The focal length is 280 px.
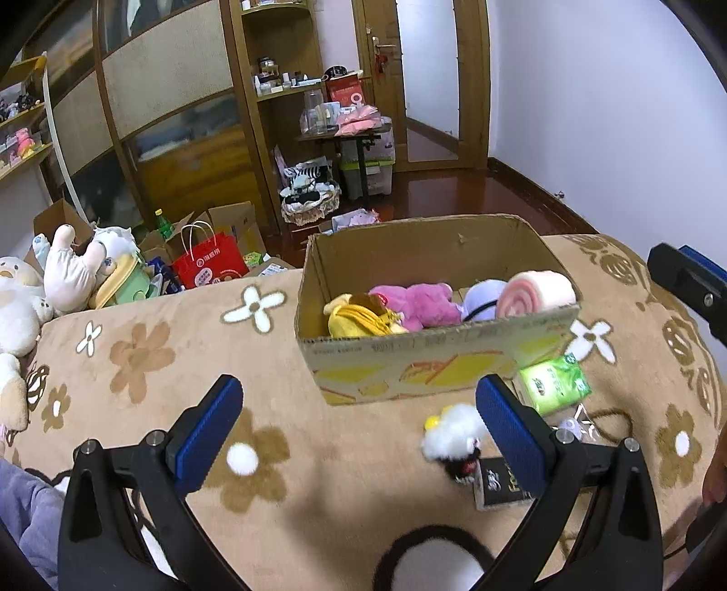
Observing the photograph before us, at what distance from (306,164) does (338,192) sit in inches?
8.77

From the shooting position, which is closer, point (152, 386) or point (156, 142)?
point (152, 386)

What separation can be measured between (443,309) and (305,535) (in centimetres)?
26.4

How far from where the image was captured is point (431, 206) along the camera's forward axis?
1.47m

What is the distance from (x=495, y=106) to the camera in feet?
4.95

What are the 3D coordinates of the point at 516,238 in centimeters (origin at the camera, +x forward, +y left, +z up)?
(29.4, -18.8, 7.0)

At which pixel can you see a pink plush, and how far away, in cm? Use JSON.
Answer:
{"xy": [418, 305], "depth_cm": 29.6}

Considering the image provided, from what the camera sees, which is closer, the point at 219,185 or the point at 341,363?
the point at 341,363

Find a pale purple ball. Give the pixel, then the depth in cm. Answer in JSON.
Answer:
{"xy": [482, 298], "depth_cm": 27.9}

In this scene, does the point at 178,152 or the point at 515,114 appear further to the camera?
the point at 515,114

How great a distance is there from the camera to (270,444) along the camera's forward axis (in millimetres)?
238

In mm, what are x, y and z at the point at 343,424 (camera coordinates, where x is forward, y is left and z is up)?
(249, 16, -122)

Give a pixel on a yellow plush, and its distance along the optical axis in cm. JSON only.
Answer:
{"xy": [359, 318], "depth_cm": 23.7}

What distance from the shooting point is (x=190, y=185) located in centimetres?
113.2

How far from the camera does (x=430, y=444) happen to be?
193 mm

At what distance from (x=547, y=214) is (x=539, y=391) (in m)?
1.61

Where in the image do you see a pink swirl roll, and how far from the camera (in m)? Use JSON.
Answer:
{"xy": [536, 296], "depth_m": 0.193}

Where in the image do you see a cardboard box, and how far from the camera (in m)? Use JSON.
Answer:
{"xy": [436, 364], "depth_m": 0.218}

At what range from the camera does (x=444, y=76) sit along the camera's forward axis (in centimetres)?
138.4

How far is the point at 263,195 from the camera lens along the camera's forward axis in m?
1.19

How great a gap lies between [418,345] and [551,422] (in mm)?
174

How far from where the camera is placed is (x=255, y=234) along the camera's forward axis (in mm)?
1120
